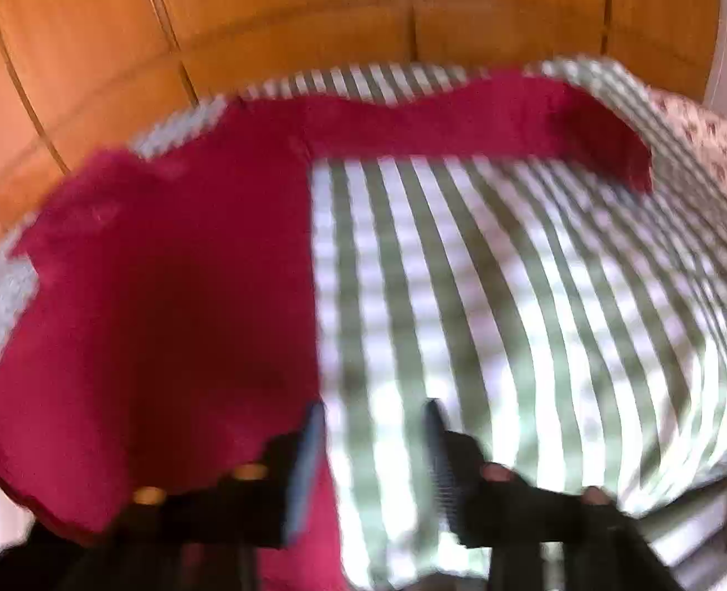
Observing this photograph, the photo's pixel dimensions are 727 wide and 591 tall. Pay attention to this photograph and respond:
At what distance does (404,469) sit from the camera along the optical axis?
6.79 inches

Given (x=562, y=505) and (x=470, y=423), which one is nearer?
(x=562, y=505)

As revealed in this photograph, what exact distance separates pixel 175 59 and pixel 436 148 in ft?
1.593

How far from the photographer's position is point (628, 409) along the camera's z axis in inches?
6.52

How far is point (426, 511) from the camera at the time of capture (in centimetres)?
15.6

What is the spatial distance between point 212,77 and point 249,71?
0.217ft

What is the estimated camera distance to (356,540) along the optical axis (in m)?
0.152

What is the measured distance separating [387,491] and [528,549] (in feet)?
0.439

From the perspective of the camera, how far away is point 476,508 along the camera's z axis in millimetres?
66

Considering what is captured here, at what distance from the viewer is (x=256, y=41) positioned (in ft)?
1.370

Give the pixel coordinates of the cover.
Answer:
(562,298)

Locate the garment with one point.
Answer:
(163, 310)

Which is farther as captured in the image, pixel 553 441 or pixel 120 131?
pixel 120 131

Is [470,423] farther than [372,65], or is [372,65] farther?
[372,65]

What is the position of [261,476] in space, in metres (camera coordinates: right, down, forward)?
(-0.026, 0.045, 0.073)

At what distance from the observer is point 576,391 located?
18.4cm

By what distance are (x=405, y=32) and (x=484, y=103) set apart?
29.4 centimetres

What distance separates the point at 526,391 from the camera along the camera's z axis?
0.189 m

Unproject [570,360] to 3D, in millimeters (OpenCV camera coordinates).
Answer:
(141, 42, 196)
